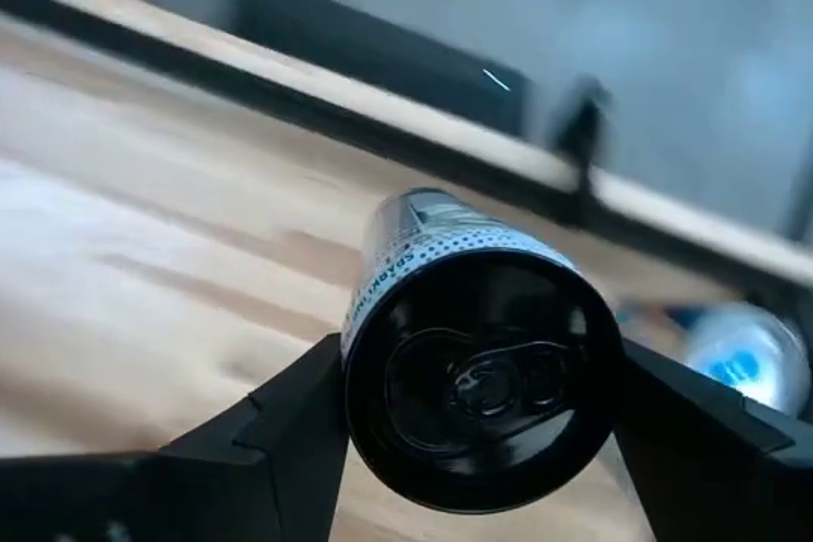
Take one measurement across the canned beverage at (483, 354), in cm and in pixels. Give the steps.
True size ≈ 5.6 cm
Edges: (444, 509), (516, 230)
Apparent size = √((516 − 444)² + (509 − 230)²) = 288 px
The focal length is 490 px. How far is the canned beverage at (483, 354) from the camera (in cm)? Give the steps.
Distance = focal length × true size ÷ apparent size = 490 × 5.6 ÷ 288 = 9.5 cm
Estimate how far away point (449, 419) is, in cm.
9.4
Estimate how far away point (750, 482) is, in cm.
6.2
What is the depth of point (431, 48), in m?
0.350
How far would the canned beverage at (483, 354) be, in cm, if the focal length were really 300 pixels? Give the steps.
Distance = focal length × true size ÷ apparent size = 300 × 5.6 ÷ 288 = 5.8 cm
